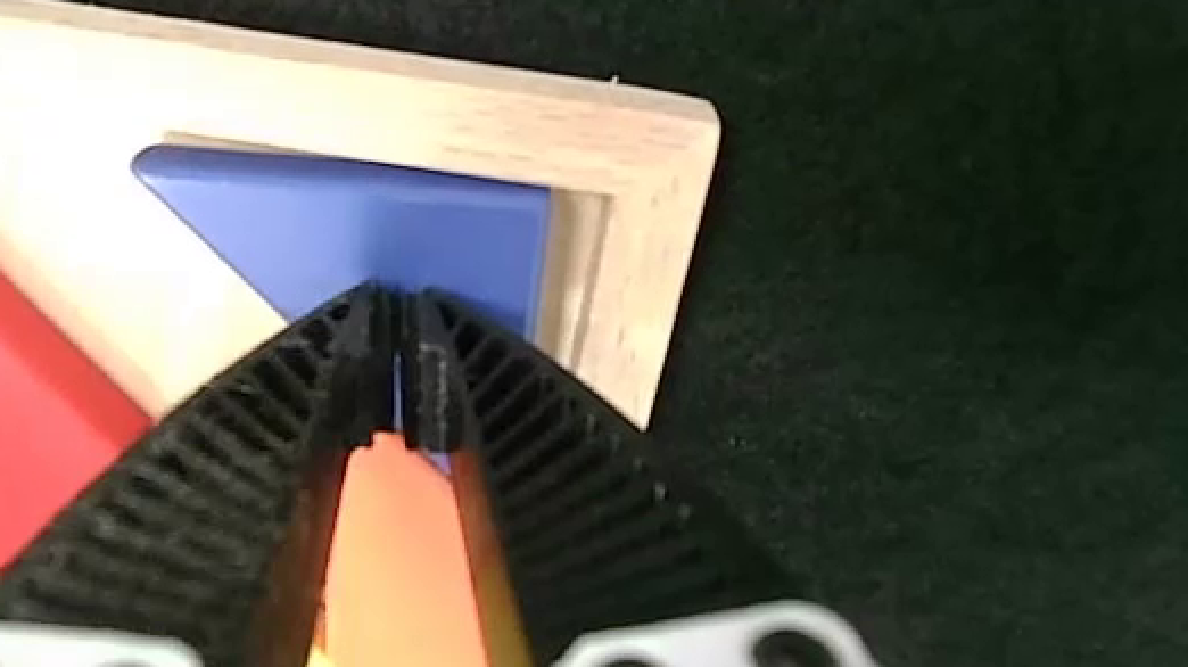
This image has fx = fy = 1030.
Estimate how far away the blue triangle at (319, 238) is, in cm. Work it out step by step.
Physical size ≈ 4.2 cm
Edges: (191, 228), (543, 258)
Size in pixels = √((543 - 191)² + (258 - 228)²) = 353 px
Depth = focal length × physical size / size in pixels = 1030 × 4.2 / 353 = 12.3 cm
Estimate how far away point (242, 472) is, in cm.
9.7
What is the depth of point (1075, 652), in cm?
14.8
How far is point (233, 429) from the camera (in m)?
0.104
